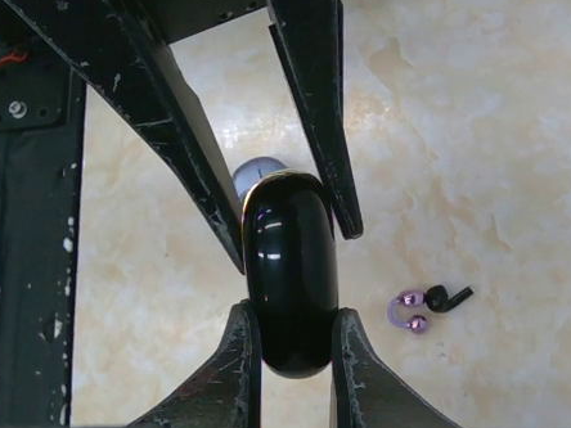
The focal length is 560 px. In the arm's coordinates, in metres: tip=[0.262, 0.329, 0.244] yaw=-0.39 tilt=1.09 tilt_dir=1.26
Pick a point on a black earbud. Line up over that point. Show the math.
Black earbud: at (439, 303)
Where the gripper would land: (360, 349)
Offset right in the image ≈ 0.052 m
Offset up in the image ≈ 0.028 m
Image right, in the arm's axes = (cos(yaw), sin(yaw)) = (cos(-0.39), sin(-0.39)) = (0.925, -0.380)
Image up, in the arm's axes = (-sin(yaw), cos(yaw)) = (0.380, 0.925)
Move = offset right × image right + offset up × image up = 0.052 × (0.925, -0.380) + 0.028 × (0.380, 0.925) = (0.059, 0.006) m
Goal = tip + move = (0.262, 0.329) + (0.059, 0.006) = (0.321, 0.335) m
Distance to move = √(0.059² + 0.006²) = 0.059 m
Lined up before the move (within 0.02 m)? 0.059 ≥ 0.02, so no
